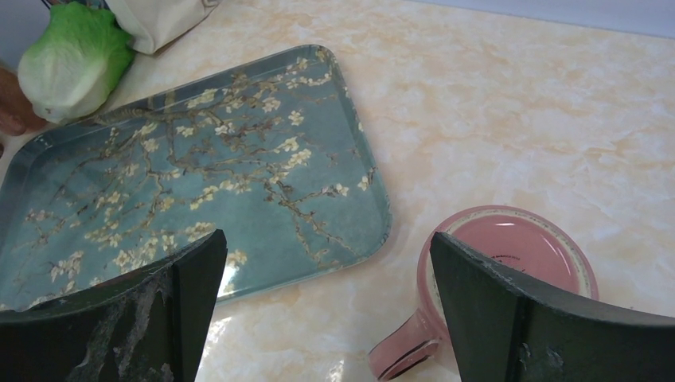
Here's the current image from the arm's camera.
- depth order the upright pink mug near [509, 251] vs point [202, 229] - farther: Point [202, 229]
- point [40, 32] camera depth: 661 mm
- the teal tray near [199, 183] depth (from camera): 383 mm
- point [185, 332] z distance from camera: 108 mm
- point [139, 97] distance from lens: 494 mm
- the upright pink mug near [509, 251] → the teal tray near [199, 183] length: 321 mm
